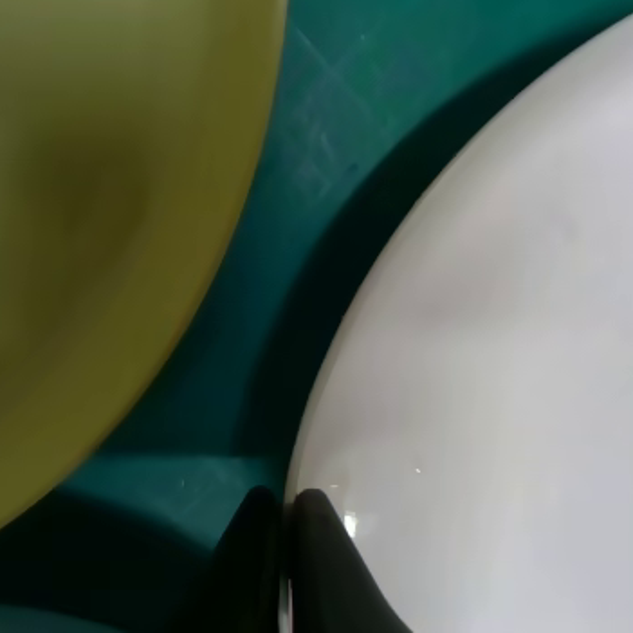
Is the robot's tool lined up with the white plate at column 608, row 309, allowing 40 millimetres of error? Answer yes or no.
no
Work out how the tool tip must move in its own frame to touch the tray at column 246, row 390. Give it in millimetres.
6 millimetres left; 13 millimetres up; 17 millimetres forward
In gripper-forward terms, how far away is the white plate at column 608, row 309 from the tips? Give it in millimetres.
about 29 millimetres
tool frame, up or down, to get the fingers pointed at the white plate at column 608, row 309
up
